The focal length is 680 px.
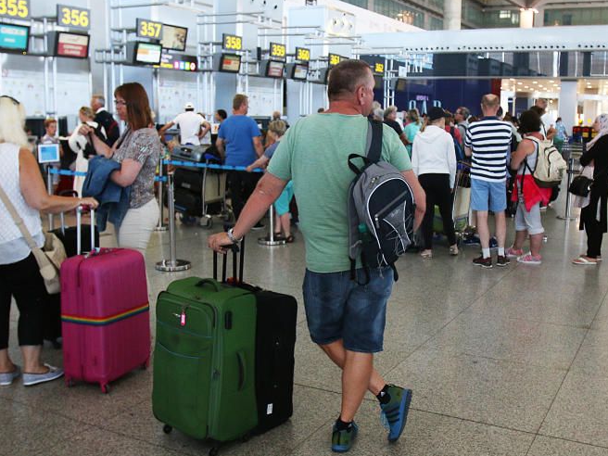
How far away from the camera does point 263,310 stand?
3.06 m

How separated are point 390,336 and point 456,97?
2460cm

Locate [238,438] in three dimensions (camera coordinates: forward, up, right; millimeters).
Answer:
(3213, -990, -304)

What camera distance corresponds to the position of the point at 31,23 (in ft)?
42.5

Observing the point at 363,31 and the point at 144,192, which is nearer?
the point at 144,192

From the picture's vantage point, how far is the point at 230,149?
8980mm

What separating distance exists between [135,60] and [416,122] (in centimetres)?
699

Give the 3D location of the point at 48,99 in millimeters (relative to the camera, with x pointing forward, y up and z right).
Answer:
(14044, 2598, -5151)

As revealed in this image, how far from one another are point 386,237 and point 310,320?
0.56 m

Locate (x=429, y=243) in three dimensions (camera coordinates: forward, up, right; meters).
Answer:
(7.94, -0.18, 1.48)

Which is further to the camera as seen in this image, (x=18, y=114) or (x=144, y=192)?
(x=144, y=192)

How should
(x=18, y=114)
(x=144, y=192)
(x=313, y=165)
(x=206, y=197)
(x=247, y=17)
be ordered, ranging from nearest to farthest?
(x=313, y=165), (x=18, y=114), (x=144, y=192), (x=206, y=197), (x=247, y=17)

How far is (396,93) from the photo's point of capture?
26884mm

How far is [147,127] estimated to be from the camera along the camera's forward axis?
4441 millimetres

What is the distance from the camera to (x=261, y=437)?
3.27 meters

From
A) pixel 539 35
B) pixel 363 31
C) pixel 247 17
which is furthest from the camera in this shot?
pixel 363 31

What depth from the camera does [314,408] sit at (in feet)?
11.8

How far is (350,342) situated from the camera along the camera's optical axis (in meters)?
2.98

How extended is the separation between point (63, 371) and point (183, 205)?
5994 mm

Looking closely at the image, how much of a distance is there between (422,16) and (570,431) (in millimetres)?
54079

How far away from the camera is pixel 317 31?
22512 millimetres

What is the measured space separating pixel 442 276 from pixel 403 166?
13.2ft

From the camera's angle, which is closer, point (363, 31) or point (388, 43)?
point (388, 43)
